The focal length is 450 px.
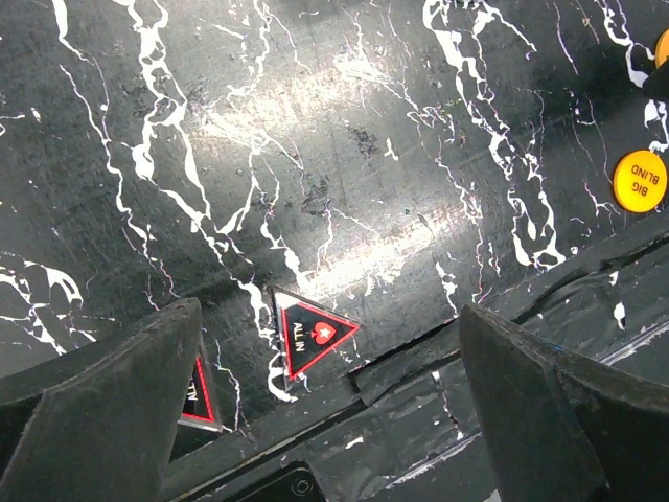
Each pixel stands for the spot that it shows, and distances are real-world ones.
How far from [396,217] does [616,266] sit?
199mm

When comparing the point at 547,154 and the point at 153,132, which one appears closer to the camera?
the point at 153,132

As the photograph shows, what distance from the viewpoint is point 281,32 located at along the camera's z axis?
0.289m

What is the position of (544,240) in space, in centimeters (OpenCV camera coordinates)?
(16.1, -0.8, 34.6)

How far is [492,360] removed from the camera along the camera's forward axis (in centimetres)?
11.6

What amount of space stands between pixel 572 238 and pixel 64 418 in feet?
1.191

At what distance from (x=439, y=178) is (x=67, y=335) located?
265 mm

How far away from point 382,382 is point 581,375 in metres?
0.257

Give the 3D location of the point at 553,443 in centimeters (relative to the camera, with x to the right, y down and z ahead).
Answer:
(4.2, 3.7, 8.5)

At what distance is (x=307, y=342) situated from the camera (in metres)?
0.305

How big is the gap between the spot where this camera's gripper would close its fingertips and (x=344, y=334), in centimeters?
16.7

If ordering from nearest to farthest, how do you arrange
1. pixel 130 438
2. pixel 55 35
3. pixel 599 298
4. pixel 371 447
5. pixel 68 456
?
pixel 68 456 → pixel 130 438 → pixel 55 35 → pixel 371 447 → pixel 599 298

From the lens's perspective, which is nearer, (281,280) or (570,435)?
(570,435)

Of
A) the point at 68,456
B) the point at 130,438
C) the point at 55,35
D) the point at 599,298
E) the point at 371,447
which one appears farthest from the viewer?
the point at 599,298

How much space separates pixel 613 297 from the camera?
1.201 feet

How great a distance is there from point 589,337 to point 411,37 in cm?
27.4

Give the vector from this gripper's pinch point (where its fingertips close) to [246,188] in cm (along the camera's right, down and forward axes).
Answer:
(-5.5, -5.9, 14.4)

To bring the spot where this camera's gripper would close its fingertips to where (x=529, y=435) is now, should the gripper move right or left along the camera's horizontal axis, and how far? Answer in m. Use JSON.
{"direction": "right", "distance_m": 0.044}

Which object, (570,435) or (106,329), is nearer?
(570,435)

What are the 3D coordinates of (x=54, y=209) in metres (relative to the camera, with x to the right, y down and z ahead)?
(-0.167, -0.025, 0.269)

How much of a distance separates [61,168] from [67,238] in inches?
1.65

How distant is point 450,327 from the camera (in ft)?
1.105

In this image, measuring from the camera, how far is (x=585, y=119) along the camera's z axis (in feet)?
1.131

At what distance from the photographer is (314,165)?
301mm

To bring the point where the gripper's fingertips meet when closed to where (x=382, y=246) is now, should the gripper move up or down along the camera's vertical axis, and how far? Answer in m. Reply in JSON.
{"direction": "up", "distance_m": 0.022}

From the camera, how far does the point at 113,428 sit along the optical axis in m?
0.091

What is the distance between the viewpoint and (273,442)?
12.66 inches
